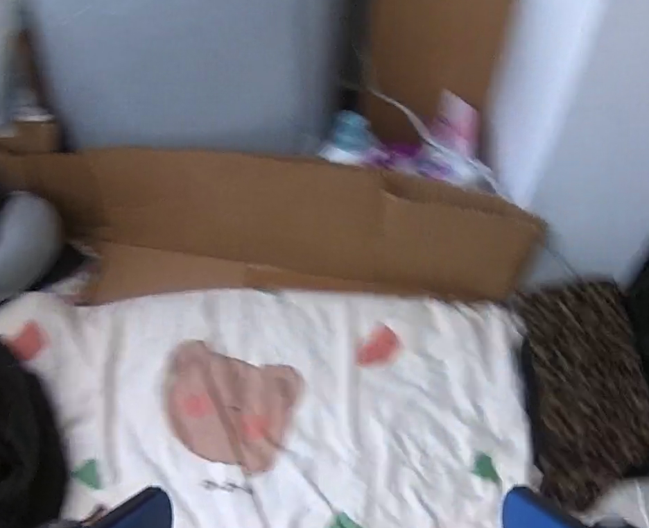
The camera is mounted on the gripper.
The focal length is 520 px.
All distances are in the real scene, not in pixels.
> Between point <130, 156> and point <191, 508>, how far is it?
52.1 cm
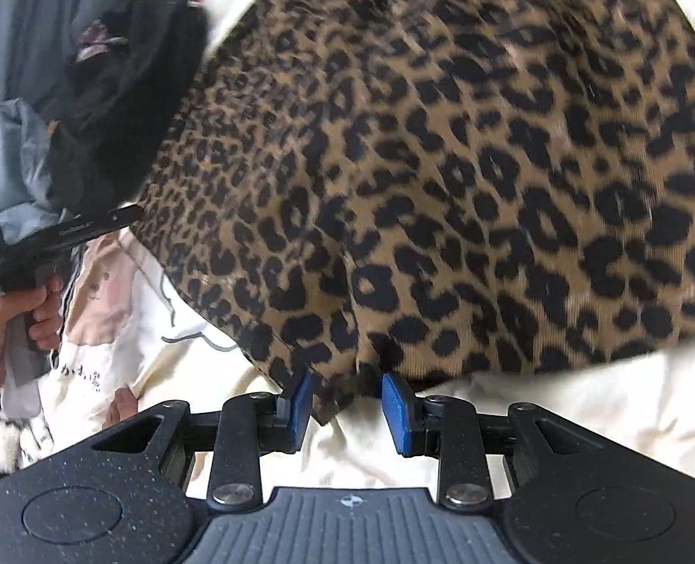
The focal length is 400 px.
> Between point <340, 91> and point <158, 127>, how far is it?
26.8 cm
